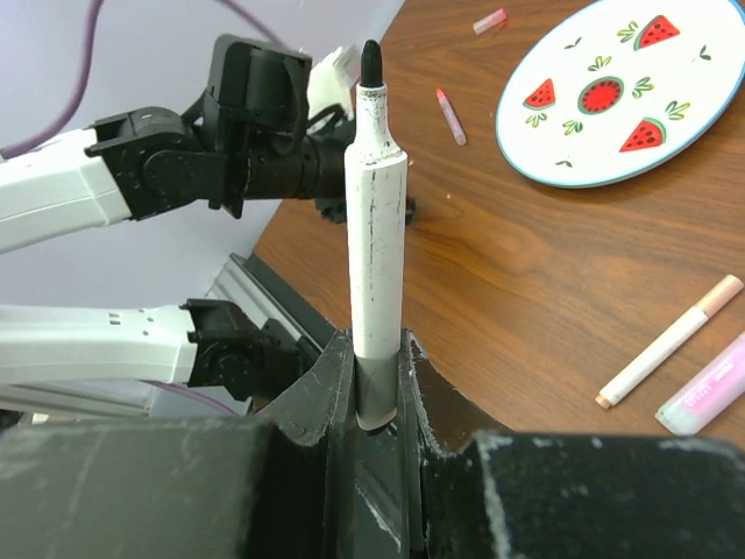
A scan reads the image's pixels row by row starting from the bottom. Which does it reach first, the reddish pink cap @ column 491, row 21 or the white pen @ column 376, row 210?
A) the white pen
B) the reddish pink cap
A
Working rightmost-first in the camera view, which should be grasped before the other, the white pen @ column 376, row 210 or the reddish pink cap @ column 491, row 21?
A) the white pen
B) the reddish pink cap
B
In the horizontal range covered by the white pen @ column 376, row 210 and the slim pale pen @ column 664, row 355, is the white pen @ column 376, row 210 at the right or left end?
A) right
B) left
B
After a quarter turn to the right, which edge would the reddish pink cap @ column 491, row 21 be closer to, the bottom or top?
A) bottom
B) top
A
